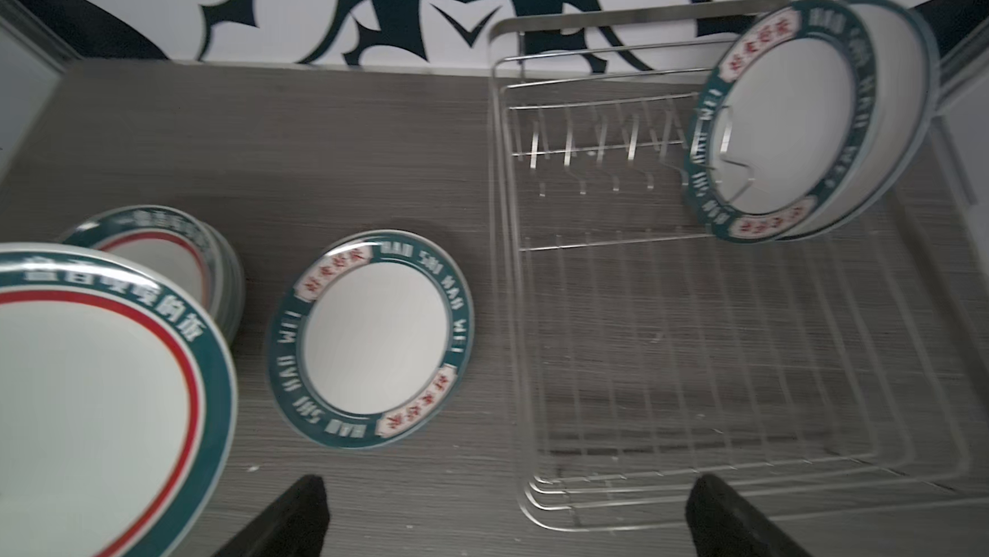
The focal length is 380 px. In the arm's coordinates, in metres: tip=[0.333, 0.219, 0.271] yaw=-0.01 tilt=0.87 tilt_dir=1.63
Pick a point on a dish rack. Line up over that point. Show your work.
Dish rack: pixel (785, 368)
Where the gripper would land: (531, 460)
Gap right in the image ≈ 0.240 m
Gap up in the image ≈ 0.071 m
Image right, in the arm's axes = (cos(yaw), sin(yaw)) = (cos(-0.01), sin(-0.01)) = (1.000, -0.010)
Image up, in the arm's axes = (-sin(yaw), cos(yaw)) = (0.010, 1.000)
Move = gap right * image right + gap up * image up = 0.240 * (1.000, -0.010) + 0.071 * (0.010, 1.000) = (0.241, 0.069) m
Target = tip + move = (0.333, 0.219) + (0.241, 0.069) = (0.574, 0.288) m
Distance to move = sqrt(0.241^2 + 0.069^2) = 0.251 m
Already lined up (within 0.02 m)? 0.251 >= 0.02, so no
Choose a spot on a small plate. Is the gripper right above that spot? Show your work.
Small plate: pixel (785, 111)
Where the gripper would land: (531, 460)
Gap right in the image ≈ 0.232 m
Gap up in the image ≈ 0.260 m
Image right, in the arm's axes = (cos(yaw), sin(yaw)) = (cos(-0.01), sin(-0.01)) = (1.000, -0.010)
Image up, in the arm's axes = (-sin(yaw), cos(yaw)) = (0.010, 1.000)
Move = gap right * image right + gap up * image up = 0.232 * (1.000, -0.010) + 0.260 * (0.010, 1.000) = (0.235, 0.258) m
Target = tip + move = (0.333, 0.219) + (0.235, 0.258) = (0.568, 0.477) m
Distance to move = sqrt(0.235^2 + 0.258^2) = 0.349 m
Lined up (within 0.02 m)? 0.349 >= 0.02, so no
